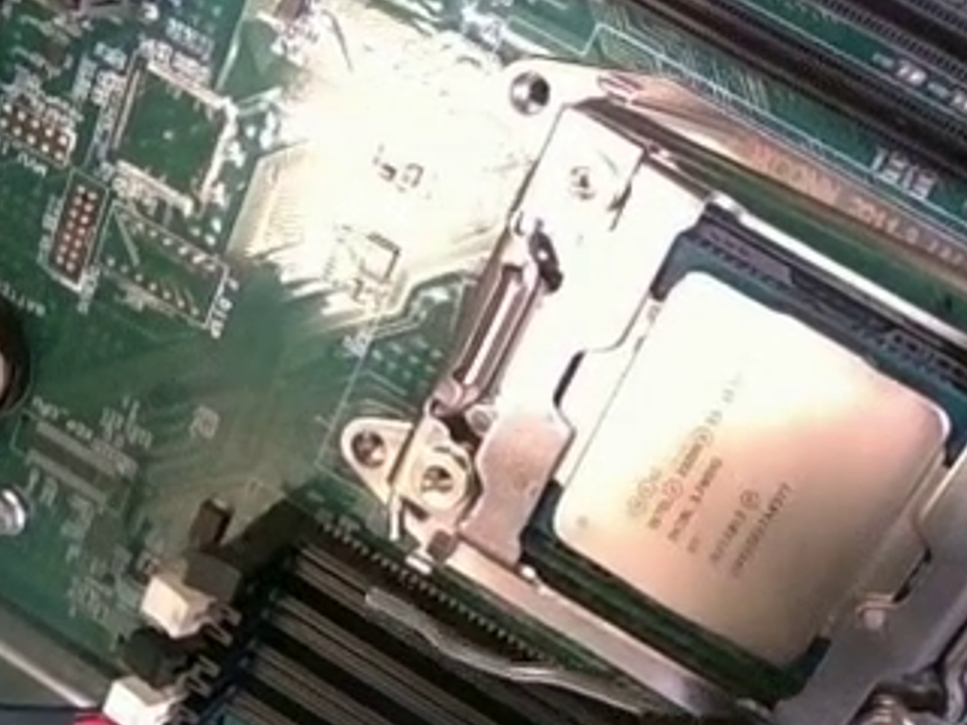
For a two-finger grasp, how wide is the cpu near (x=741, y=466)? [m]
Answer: 0.039 m
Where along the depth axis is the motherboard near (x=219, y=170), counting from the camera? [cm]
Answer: 16.5 cm
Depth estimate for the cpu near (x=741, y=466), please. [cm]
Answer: 14.8 cm
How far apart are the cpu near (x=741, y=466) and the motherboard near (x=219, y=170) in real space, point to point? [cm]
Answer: 8.3 cm
